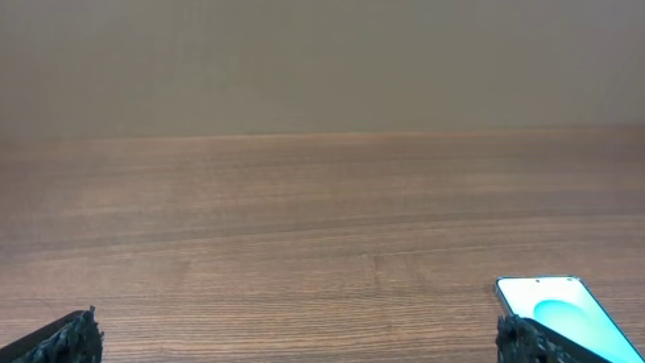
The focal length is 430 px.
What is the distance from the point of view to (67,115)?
58.5 cm

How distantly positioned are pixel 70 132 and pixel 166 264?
347 mm

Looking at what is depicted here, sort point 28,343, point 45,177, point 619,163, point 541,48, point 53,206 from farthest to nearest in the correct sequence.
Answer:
point 541,48 → point 619,163 → point 45,177 → point 53,206 → point 28,343

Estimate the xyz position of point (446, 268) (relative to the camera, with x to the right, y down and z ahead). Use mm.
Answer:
(107, 76, 374)

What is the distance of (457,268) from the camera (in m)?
0.37

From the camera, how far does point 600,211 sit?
1.487ft

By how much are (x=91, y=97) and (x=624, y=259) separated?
2.109 feet

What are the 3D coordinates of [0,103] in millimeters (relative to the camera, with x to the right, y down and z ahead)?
(-442, -107, 568)

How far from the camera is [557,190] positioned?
49.0 cm

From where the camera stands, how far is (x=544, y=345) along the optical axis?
84mm

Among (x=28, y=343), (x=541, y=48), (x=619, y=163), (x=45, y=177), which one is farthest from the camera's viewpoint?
(x=541, y=48)

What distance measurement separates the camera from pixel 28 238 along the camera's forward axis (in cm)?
40.3

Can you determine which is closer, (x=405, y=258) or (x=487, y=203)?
(x=405, y=258)

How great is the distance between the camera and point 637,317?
1.075ft

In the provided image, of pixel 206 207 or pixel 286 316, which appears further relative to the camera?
pixel 206 207

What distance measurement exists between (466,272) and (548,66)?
15.37 inches

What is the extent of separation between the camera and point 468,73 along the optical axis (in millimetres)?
605

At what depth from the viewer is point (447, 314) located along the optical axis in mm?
328

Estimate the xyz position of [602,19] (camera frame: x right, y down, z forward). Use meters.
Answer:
(0.374, -0.217, 0.583)

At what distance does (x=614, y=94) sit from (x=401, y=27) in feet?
1.13

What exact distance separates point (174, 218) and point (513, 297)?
0.32 metres

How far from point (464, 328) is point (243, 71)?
1.378 ft

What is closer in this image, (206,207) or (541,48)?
(206,207)
